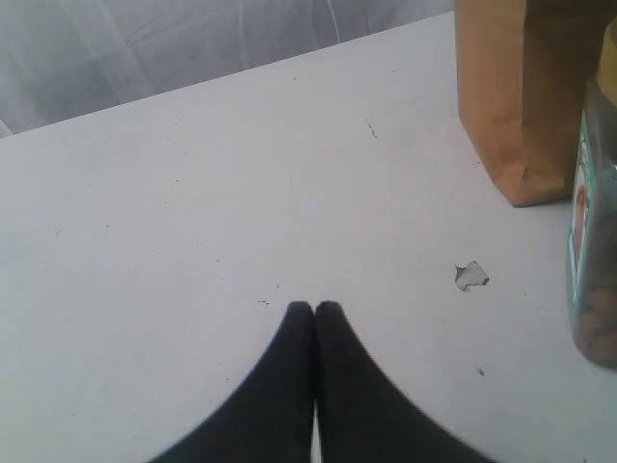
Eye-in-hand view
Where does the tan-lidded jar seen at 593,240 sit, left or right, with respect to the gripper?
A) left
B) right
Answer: B) right
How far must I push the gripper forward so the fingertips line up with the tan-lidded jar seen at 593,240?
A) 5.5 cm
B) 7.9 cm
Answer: B) 7.9 cm
